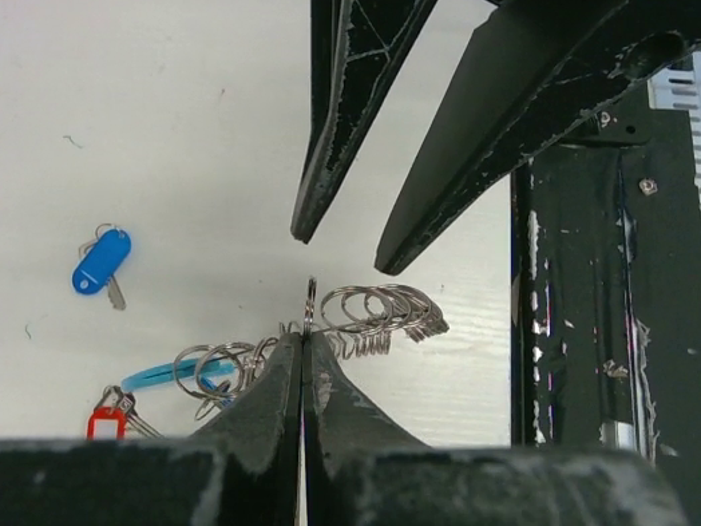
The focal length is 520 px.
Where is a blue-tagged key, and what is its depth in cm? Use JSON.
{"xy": [98, 267], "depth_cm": 33.5}
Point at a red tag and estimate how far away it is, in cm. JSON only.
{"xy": [107, 422], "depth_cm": 31.1}
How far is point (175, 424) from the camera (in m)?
0.314
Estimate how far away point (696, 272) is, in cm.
33.0
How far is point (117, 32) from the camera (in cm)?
38.9
